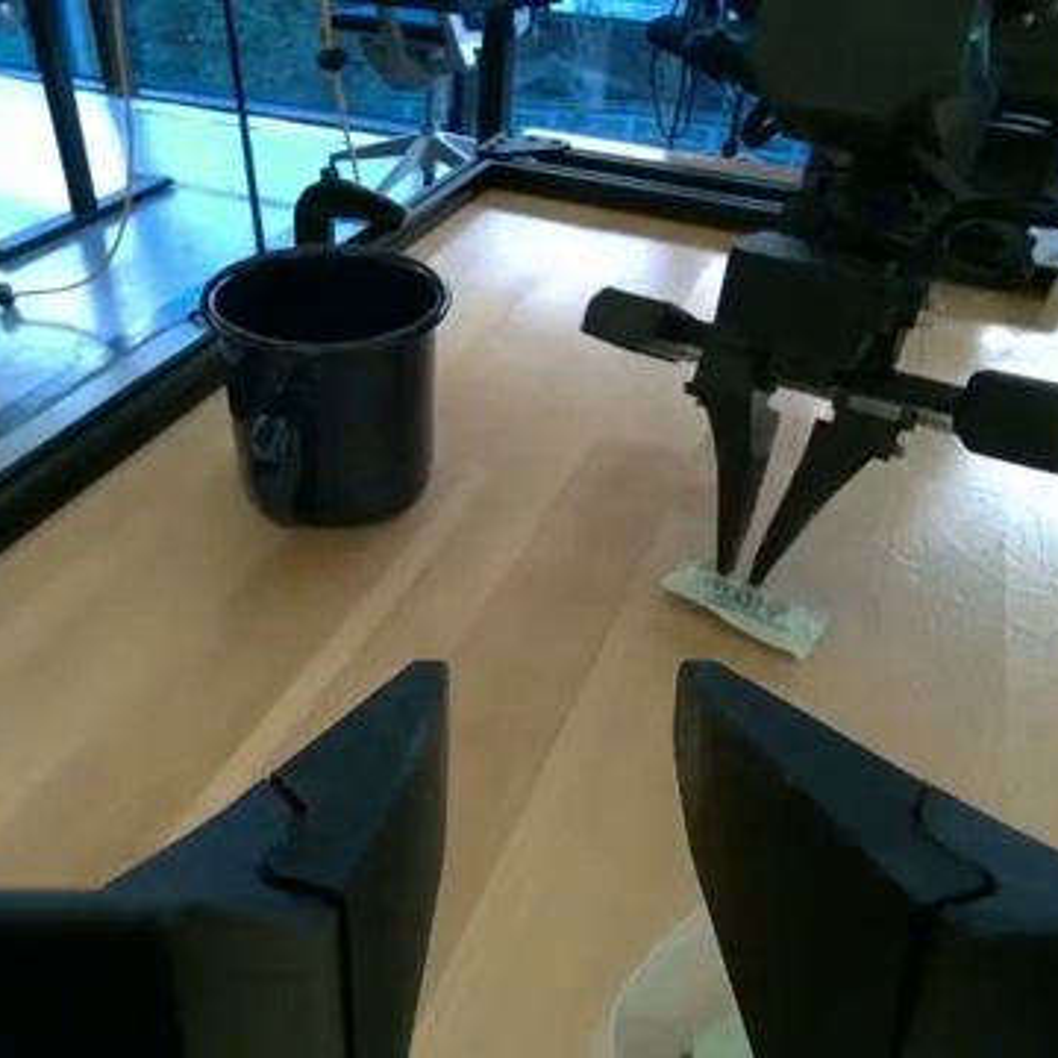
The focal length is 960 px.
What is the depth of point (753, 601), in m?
0.384
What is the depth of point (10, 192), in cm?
298.7
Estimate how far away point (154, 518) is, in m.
0.410
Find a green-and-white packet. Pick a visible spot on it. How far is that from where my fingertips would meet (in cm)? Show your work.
Where the fingertips would meet: pixel (534, 703), depth ≈ 11.0 cm
Green-and-white packet: pixel (786, 627), depth ≈ 37.2 cm
Ahead = object depth - fingertip depth = 37.2 - 11.0 = 26.2 cm
Right of the fingertips ≈ 12.3 cm
Down from the fingertips ≈ 1.6 cm
Distance = √(ahead² + right² + down²) = √(26.2² + 12.3² + 1.6²) = 29.0 cm
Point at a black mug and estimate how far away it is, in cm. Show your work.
Location: (324, 312)
Edge pixels: (326, 248), (326, 524)
Span in the image = 524 - 248 = 276 px
Physical span ≈ 12.6 cm
Distance = focal length · physical span / span in the image = 960 · 12.6 / 276 = 43.8 cm
